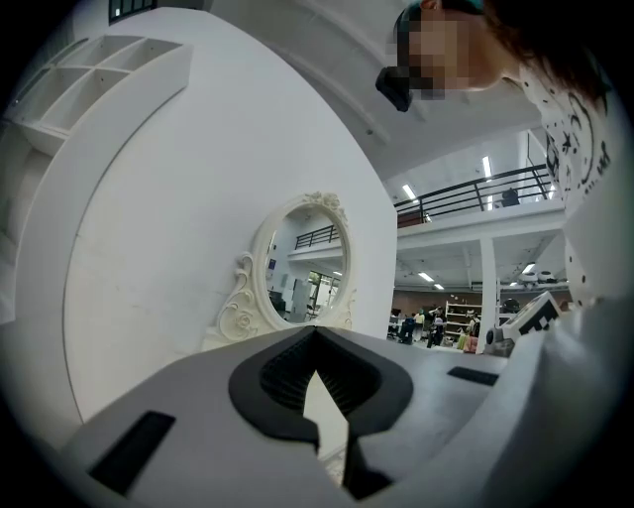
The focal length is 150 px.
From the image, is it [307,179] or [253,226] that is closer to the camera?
[253,226]

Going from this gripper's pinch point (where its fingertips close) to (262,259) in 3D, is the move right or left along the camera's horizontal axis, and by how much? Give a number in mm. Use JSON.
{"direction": "left", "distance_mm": 206}

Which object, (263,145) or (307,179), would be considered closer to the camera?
(263,145)

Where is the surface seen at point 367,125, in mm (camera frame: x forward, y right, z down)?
(3417, 1469, -3718)

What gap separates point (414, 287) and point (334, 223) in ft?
22.563

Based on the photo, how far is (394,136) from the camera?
340.6 centimetres

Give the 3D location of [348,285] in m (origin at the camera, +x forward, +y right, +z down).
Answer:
(0.780, 0.171, 0.165)

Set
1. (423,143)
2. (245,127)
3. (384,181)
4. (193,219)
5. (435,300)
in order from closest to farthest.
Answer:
(193,219), (245,127), (423,143), (384,181), (435,300)

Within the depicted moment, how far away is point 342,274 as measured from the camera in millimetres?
827

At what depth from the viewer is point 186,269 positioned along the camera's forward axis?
0.426m

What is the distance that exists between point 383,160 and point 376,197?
169.07 inches

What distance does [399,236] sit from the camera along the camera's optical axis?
10.702ft

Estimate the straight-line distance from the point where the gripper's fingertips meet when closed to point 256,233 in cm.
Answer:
54.8

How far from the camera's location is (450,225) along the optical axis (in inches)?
89.29

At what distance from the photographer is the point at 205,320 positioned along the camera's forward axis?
44.2cm

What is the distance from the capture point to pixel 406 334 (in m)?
4.477

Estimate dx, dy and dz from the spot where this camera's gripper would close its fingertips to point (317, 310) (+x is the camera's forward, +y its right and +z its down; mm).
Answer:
(619, -1, 228)

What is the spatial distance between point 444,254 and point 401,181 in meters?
3.132

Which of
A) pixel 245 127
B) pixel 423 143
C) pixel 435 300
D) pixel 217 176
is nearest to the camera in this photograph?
pixel 217 176

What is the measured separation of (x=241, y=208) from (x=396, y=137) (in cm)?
506.8

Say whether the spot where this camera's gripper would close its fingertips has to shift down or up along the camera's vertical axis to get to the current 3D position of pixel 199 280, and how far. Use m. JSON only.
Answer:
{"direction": "down", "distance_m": 0.038}

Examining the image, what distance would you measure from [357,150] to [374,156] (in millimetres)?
4107

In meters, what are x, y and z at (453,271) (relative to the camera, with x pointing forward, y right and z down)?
(3.796, 4.380, 0.544)

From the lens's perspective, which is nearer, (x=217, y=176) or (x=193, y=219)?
(x=193, y=219)

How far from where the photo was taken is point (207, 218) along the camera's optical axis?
475mm

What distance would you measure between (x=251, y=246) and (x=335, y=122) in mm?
1185

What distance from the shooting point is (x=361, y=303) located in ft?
2.872
